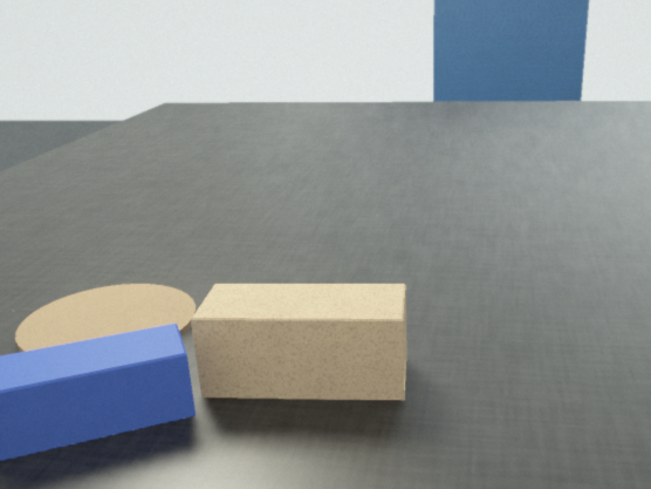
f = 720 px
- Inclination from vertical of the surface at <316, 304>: 90°
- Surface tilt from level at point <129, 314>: 0°
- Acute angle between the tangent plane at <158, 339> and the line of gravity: 90°
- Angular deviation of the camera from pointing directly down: 70°
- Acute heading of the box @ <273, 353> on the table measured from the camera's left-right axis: 8°
